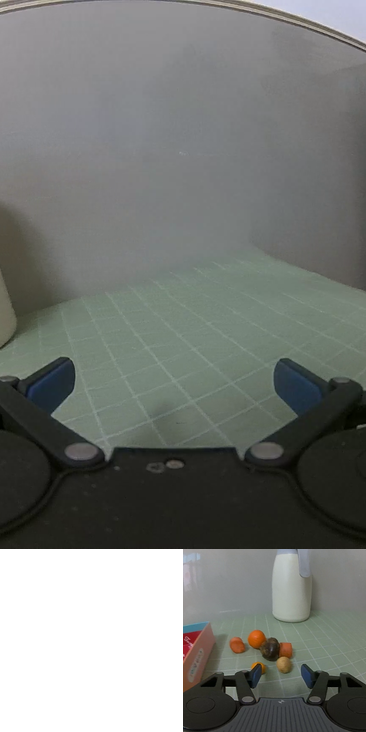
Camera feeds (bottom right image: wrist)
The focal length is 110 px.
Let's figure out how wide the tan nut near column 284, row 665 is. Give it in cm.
2.7 centimeters or so.

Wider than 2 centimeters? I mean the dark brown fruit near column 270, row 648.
Yes.

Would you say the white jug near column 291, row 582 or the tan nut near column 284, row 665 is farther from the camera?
The white jug is farther.

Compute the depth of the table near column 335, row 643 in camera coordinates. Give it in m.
0.256 meters.

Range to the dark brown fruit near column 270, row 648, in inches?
About 7.7 inches.

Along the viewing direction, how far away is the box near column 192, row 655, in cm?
Somewhere near 14.2 centimeters.

